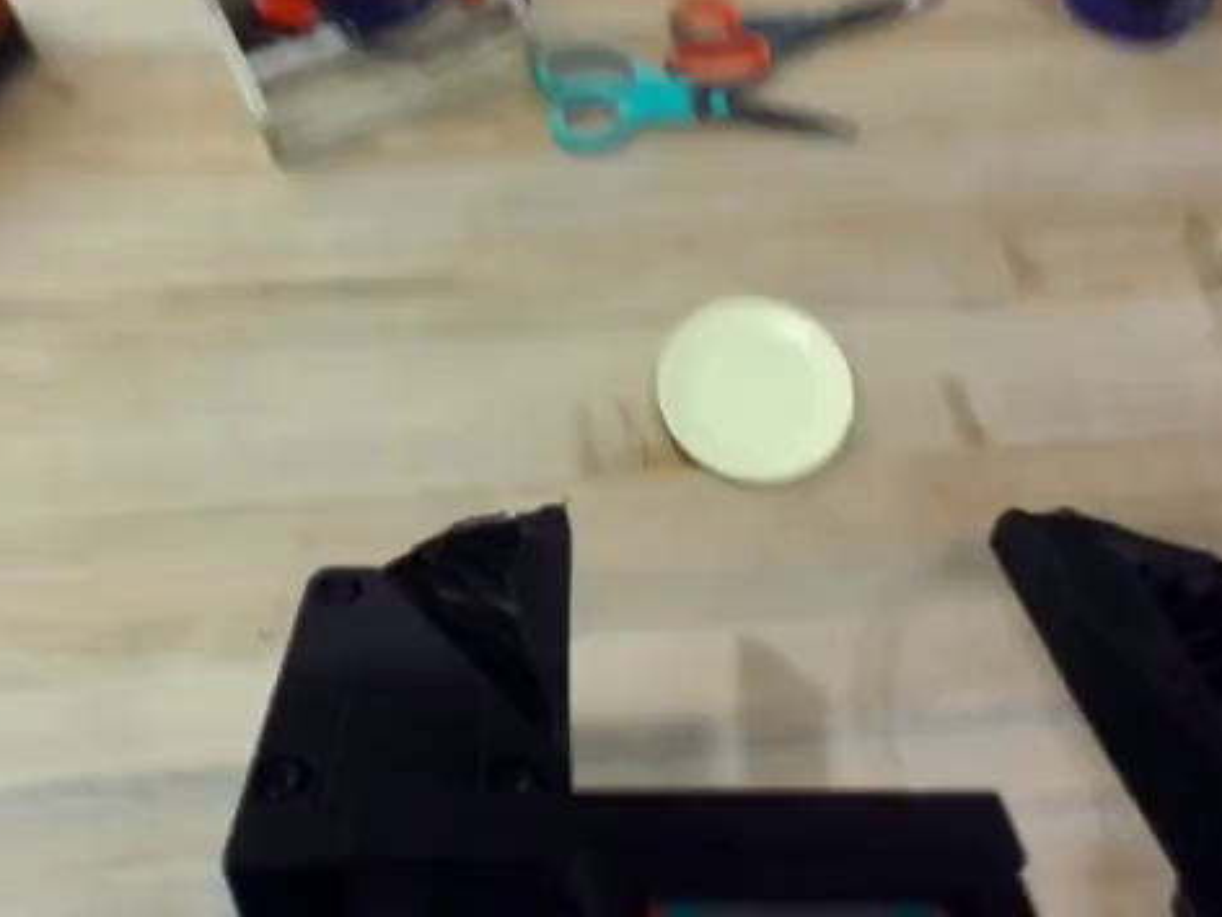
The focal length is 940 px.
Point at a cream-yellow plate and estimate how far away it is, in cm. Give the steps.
Position in the image: (752, 363)
Edge pixels: (658, 389), (853, 389)
Span in the image = 853 - 658 = 195 px
Physical span: about 11.4 cm
Distance from the camera = focal length * physical span / span in the image = 940 * 11.4 / 195 = 55.0 cm
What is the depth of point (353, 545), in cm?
51.5
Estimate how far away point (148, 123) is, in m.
0.594
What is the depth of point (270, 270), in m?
0.565
